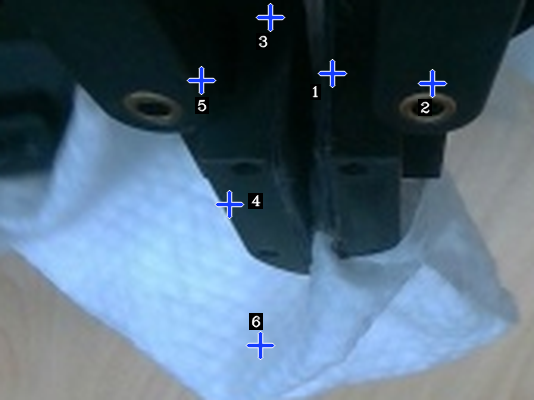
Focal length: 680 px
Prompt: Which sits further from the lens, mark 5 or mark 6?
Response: mark 6

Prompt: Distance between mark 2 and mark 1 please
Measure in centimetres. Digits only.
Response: 1.7

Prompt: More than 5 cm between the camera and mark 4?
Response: Yes.

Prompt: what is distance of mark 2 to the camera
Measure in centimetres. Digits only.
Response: 6.7

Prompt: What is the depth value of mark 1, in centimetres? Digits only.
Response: 8.1

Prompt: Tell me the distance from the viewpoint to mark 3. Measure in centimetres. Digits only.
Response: 8.2

